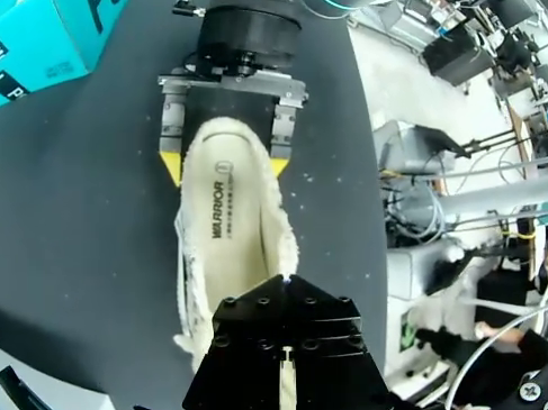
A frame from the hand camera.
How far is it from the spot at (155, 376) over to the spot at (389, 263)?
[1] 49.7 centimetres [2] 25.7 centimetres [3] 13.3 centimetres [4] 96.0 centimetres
4
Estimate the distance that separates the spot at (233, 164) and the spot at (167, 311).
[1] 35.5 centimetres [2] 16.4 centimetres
2
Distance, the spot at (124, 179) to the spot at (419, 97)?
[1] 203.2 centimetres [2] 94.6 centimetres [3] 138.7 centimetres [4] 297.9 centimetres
1
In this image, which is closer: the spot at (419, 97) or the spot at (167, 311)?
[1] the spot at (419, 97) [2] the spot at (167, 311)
2
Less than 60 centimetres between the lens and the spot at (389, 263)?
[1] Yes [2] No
2
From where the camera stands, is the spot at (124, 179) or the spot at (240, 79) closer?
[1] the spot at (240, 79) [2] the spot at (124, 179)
1
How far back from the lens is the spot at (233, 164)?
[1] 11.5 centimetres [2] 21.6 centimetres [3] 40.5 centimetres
2
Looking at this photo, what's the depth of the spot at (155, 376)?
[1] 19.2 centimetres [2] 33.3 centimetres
1
